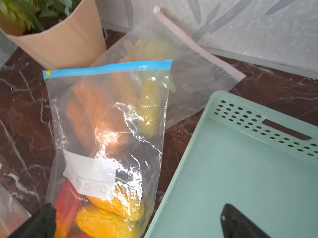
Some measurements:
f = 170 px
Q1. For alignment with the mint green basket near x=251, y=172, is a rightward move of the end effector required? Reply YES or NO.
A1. YES

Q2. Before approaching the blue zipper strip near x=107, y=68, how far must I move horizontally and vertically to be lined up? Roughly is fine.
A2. Left 49 mm, up 33 mm

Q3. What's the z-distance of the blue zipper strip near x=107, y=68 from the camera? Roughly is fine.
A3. 262 mm

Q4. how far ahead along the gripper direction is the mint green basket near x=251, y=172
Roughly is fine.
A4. 174 mm

